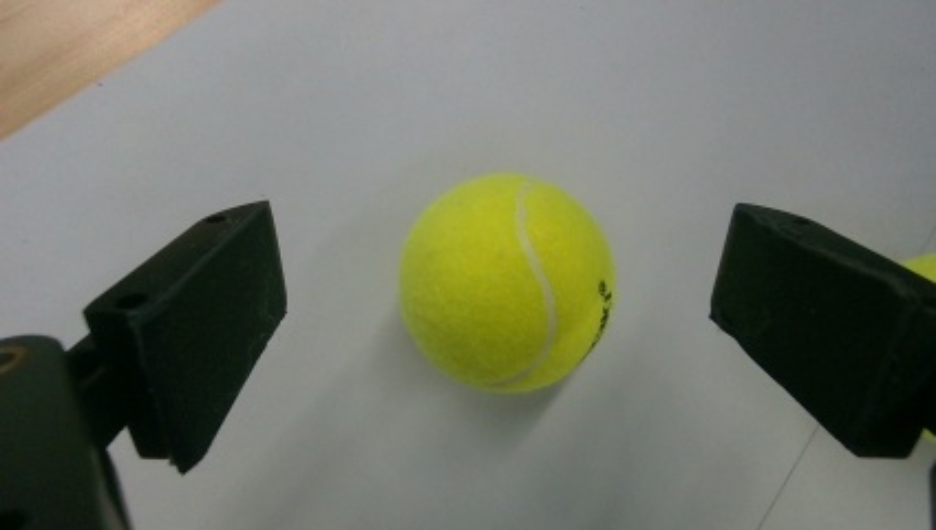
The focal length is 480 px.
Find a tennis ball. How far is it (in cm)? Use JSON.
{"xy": [504, 263], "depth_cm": 11.9}
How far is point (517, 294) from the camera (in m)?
0.119
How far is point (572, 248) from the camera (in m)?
0.124
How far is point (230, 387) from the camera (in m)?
0.078
